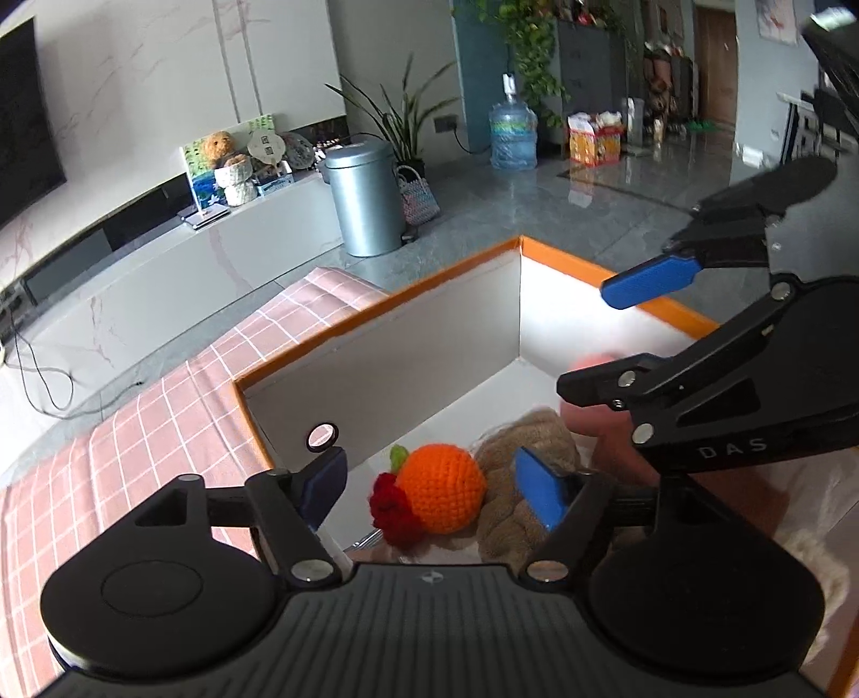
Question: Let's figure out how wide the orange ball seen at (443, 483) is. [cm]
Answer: Probably around 3.3 centimeters.

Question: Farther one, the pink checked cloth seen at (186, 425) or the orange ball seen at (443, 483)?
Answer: The pink checked cloth is further away.

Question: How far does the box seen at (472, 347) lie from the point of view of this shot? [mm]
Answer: It's 270 millimeters away.

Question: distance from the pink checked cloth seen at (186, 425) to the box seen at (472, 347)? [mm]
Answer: My estimate is 248 millimeters.

